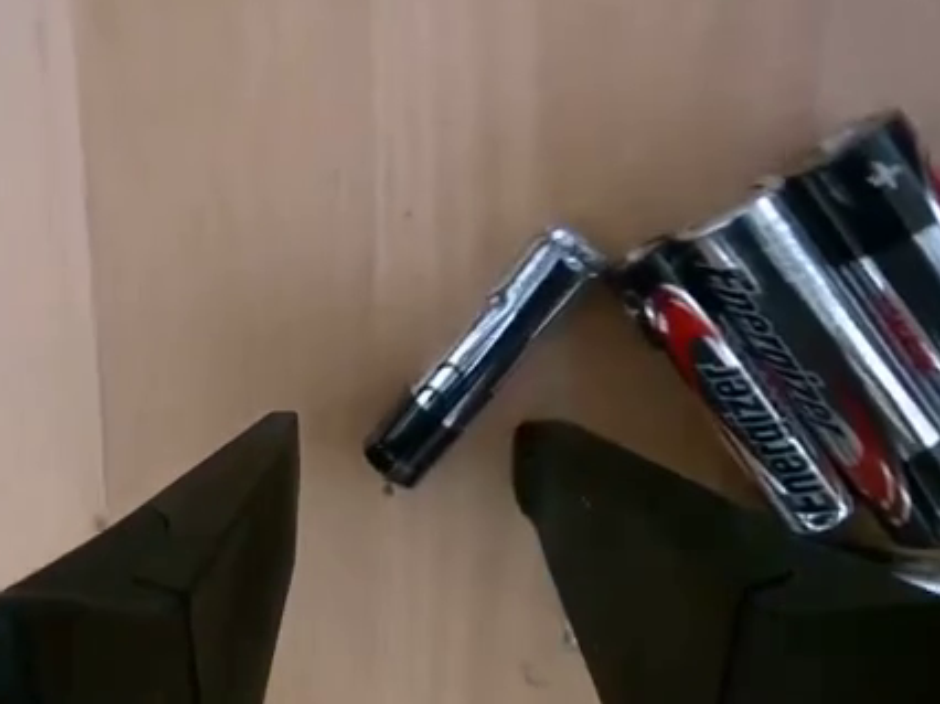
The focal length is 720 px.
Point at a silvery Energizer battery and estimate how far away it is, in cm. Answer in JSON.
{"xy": [775, 453], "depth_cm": 8.0}
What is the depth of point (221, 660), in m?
0.065
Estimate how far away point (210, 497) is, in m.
0.074
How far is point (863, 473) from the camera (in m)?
0.078
